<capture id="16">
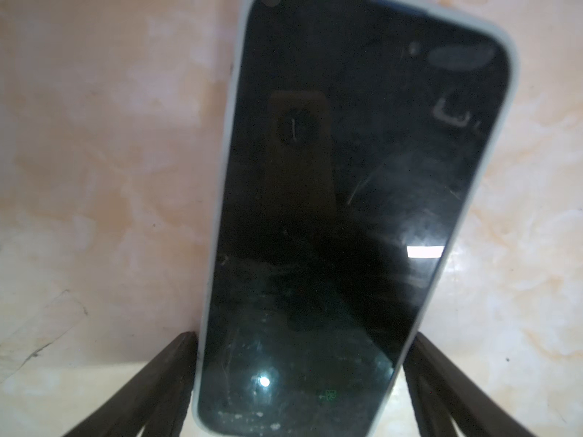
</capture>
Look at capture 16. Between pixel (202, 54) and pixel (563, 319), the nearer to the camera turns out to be pixel (202, 54).
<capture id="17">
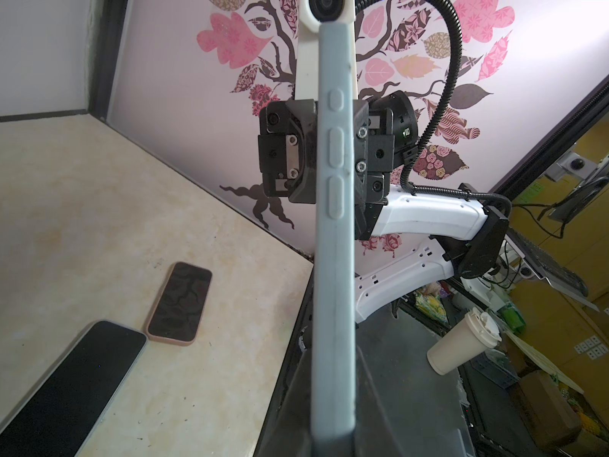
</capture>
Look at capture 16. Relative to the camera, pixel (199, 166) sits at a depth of 0.08 metres.
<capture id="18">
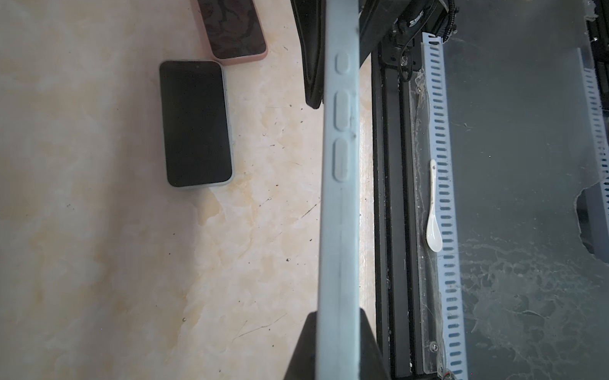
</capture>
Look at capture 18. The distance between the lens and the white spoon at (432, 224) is 0.35 metres.
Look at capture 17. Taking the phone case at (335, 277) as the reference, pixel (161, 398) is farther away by 0.32 metres.
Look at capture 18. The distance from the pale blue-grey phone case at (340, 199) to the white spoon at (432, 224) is 0.34 metres.
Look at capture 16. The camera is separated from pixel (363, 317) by 0.08 metres.
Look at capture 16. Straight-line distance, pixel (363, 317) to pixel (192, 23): 0.10 metres.
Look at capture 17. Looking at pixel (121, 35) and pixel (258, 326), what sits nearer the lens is pixel (258, 326).
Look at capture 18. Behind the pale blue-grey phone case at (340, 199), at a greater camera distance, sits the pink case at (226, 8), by 0.28 metres.
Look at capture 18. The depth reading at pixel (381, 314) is 0.34 metres.
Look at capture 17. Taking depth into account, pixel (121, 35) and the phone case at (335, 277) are 0.91 metres apart.
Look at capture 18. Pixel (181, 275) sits 0.31 metres from the camera.
